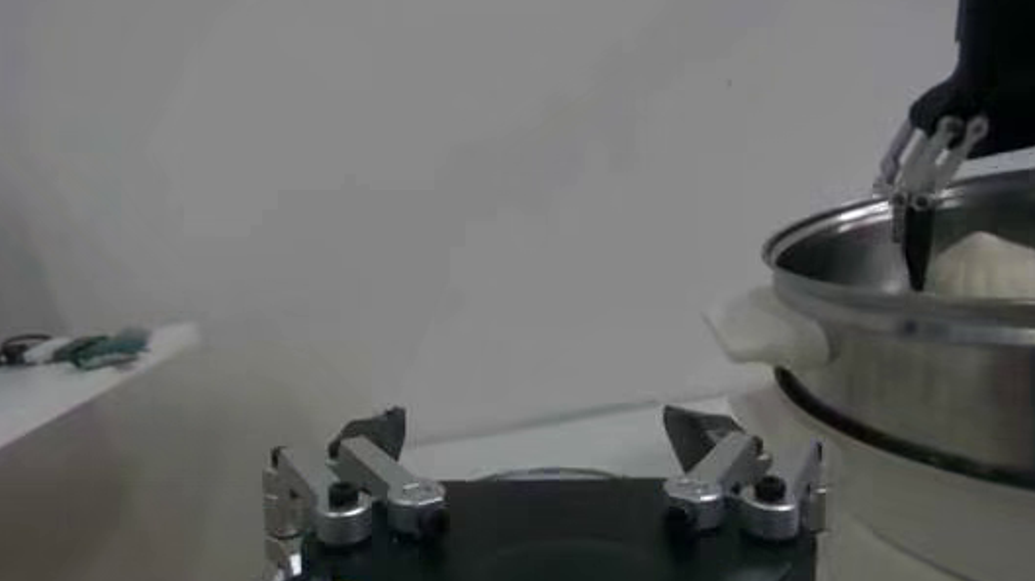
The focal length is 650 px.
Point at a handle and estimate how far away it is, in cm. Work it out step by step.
Pixel: (764, 333)
Endpoints: (729, 356), (807, 317)
Size in pixels = √((807 - 729)² + (356 - 317)²) = 87 px
True size ≈ 4.3 cm
Distance from the camera = focal length · true size / size in pixels = 650 · 4.3 / 87 = 32.1 cm
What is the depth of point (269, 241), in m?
0.72
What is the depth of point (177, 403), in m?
0.77
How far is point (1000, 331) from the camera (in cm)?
22.8
